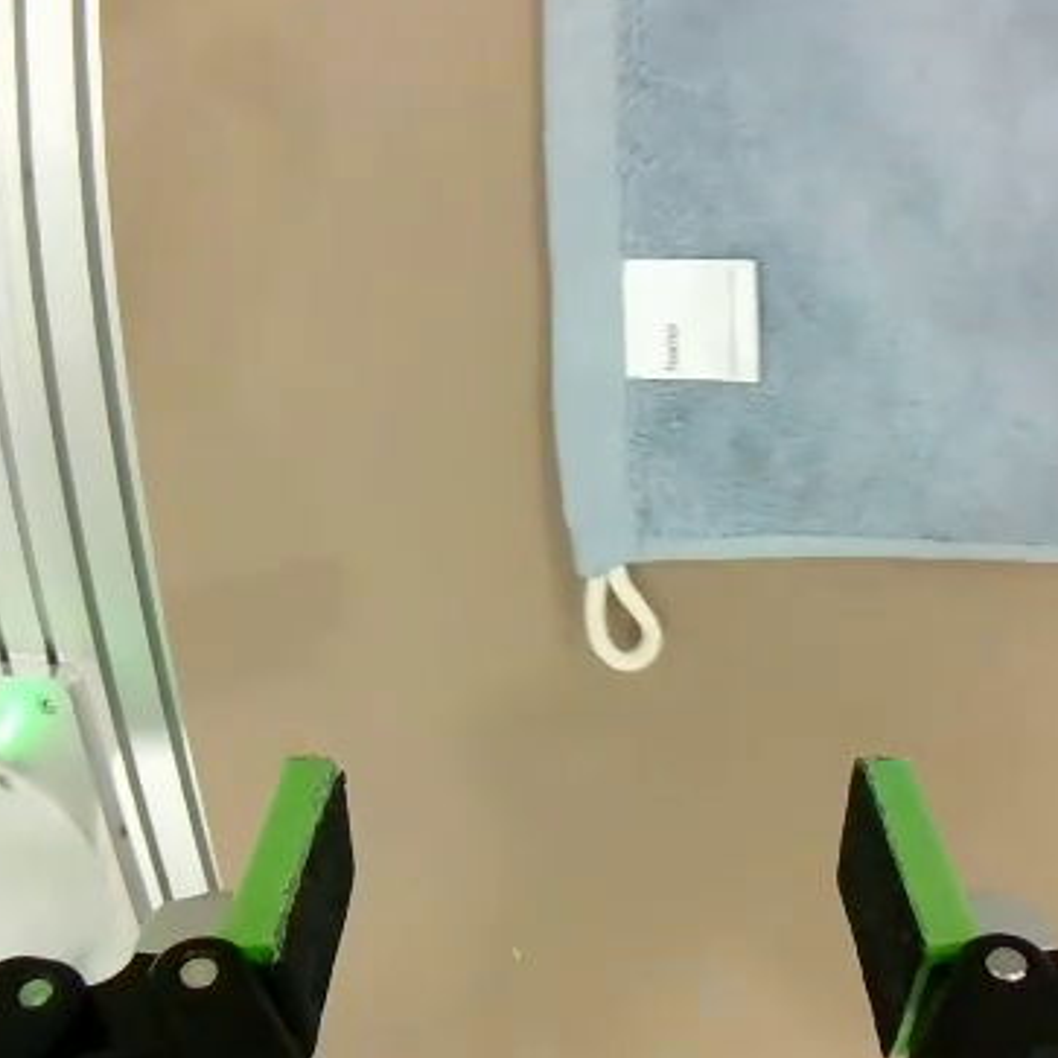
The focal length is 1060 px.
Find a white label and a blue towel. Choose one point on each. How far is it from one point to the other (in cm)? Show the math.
White label: pixel (692, 322), depth ≈ 26.4 cm
Blue towel: pixel (1027, 155), depth ≈ 24.2 cm
Difference across the image ≈ 9.7 cm
Depth difference = 26.4 - 24.2 = 2.2 cm
Total distance = √(difference across the image² + depth difference²) = √(9.7² + 2.2²) = 9.9 cm
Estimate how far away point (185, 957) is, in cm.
9.9
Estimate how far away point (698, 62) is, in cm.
24.1
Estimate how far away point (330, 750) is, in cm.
31.9
